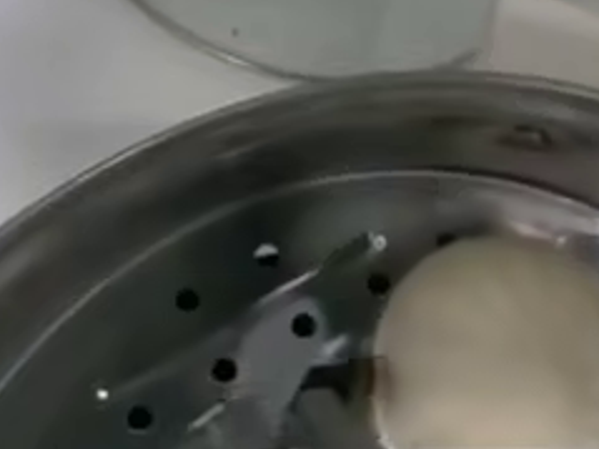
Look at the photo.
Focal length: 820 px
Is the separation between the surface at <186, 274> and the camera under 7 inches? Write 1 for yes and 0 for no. 0
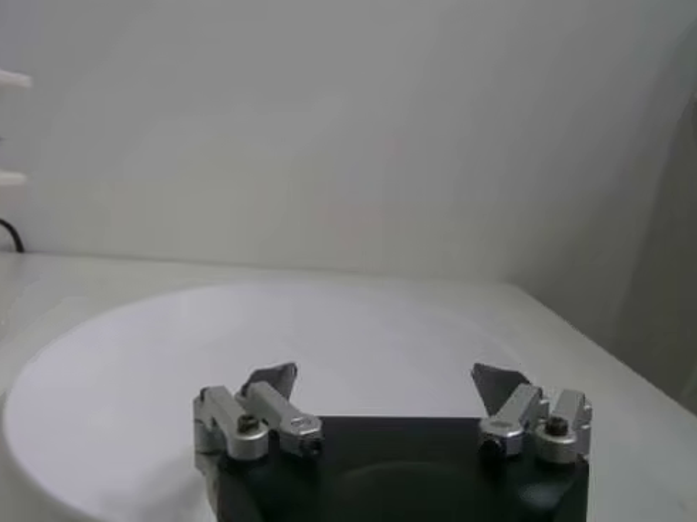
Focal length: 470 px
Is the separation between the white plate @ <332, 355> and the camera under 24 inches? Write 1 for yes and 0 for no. 1
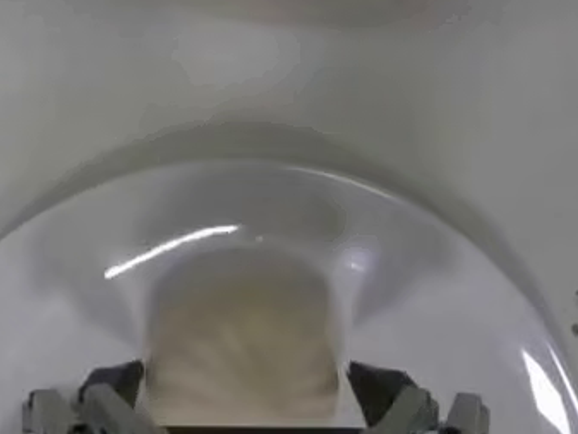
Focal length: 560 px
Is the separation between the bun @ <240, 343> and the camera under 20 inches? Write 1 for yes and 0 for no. 1
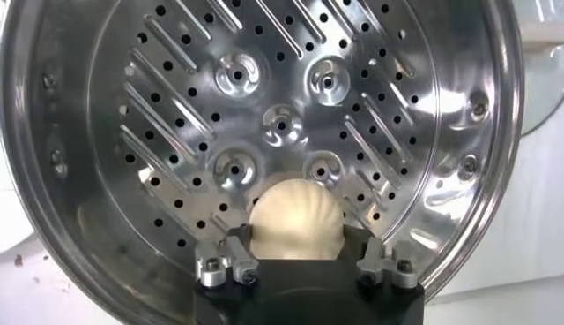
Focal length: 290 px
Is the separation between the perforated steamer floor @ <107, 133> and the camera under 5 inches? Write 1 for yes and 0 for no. 0
